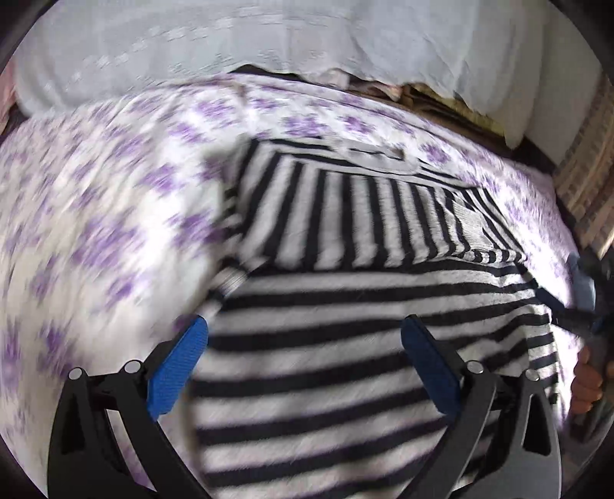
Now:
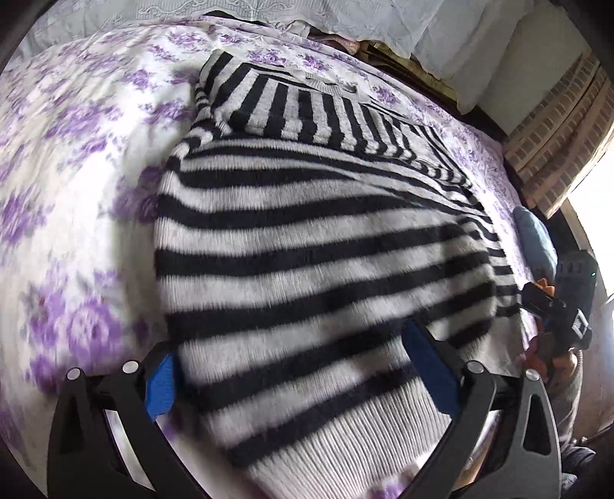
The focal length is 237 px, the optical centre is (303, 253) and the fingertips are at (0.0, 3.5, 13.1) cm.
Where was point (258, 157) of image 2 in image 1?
[289, 309]
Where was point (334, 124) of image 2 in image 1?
[379, 232]
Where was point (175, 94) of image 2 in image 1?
[204, 198]
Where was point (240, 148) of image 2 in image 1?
[270, 297]
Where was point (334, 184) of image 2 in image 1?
[372, 339]
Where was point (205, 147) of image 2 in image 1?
[234, 296]
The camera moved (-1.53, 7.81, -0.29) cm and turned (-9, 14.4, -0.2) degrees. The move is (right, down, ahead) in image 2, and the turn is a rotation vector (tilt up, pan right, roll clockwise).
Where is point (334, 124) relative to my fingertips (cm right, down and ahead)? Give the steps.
Match in image 1: (379, 232)
Lens distortion: too large to triangulate
Depth ≈ 20.9 cm
Right of the camera ≈ 3.0 cm
Down from the camera ≈ -12.8 cm
From the fingertips = (right, down, depth) − fingertips = (3.0, -12.8, 20.9) − (0.0, 3.5, 13.1) = (3.0, -16.3, 7.8) cm
Between the fingers? no
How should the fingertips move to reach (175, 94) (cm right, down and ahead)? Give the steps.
Match in image 1: (204, 198)
Lens distortion: too large to triangulate
Depth ≈ 17.3 cm
Right of the camera ≈ -13.0 cm
Down from the camera ≈ -16.1 cm
From the fingertips = (right, down, depth) − fingertips = (-13.0, -16.1, 17.3) − (0.0, 3.5, 13.1) = (-13.0, -19.6, 4.2) cm
Between the fingers? no
